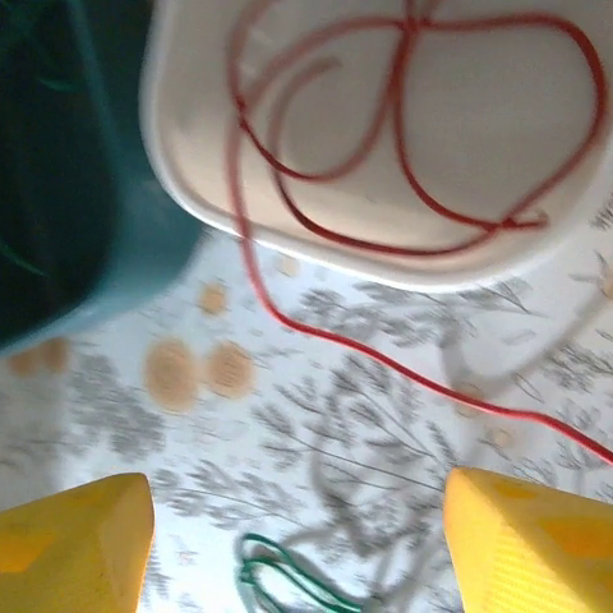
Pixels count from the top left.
What depth direction, closer to the camera or farther from it, takes the white plastic tray at (499, 102) to the teal bin at (56, 229)? -> farther
From the teal bin at (56, 229), is the gripper toward the right or left edge of the image? -> right
right or left: where does the teal bin at (56, 229) have to go to get to the white plastic tray at (499, 102)? -> right
Which vertical direction in the frame moves the gripper toward the white plastic tray at (499, 102)? -> up
Using the white plastic tray at (499, 102) as the origin, is the teal bin at (56, 229) up or down along the image's vertical axis? -> down
